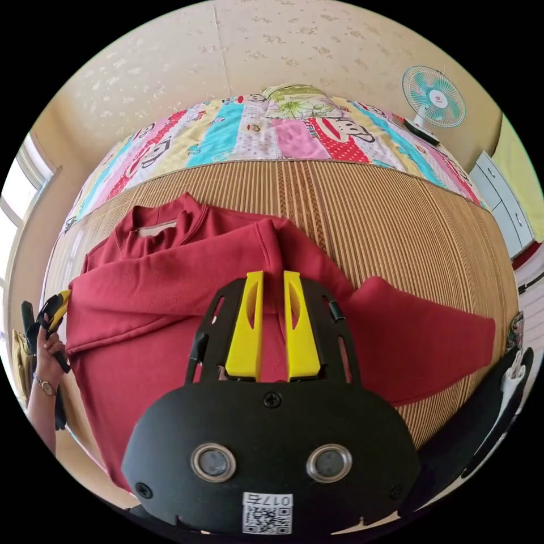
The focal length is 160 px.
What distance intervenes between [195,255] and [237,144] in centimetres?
31.5

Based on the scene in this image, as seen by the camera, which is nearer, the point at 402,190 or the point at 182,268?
the point at 182,268

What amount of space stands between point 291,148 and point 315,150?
52 millimetres

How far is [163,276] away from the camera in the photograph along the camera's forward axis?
0.445 feet

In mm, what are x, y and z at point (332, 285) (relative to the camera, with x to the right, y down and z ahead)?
(61, 9, 153)

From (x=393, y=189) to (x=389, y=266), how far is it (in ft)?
0.558

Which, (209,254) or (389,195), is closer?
(209,254)

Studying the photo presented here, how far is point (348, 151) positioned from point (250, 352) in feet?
1.337

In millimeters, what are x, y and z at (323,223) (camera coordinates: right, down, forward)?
(68, -70, 196)

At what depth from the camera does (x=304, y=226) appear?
0.639 feet

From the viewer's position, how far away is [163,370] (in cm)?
13.6

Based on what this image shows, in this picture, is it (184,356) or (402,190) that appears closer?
(184,356)

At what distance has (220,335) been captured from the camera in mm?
72

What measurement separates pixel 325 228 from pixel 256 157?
20.4 cm

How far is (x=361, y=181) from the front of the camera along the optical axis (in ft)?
0.728

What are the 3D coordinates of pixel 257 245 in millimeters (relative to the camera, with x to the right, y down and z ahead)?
(-13, -28, 140)

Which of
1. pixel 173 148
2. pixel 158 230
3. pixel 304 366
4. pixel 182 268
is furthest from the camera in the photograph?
pixel 173 148

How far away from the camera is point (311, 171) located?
0.232 meters

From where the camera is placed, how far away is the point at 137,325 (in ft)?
0.484

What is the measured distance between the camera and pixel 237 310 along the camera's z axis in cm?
8.5

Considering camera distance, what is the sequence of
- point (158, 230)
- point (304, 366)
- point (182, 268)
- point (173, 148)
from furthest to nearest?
point (173, 148), point (158, 230), point (182, 268), point (304, 366)

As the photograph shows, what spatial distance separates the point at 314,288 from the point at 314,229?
0.385 ft

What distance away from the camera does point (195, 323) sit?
0.499 ft
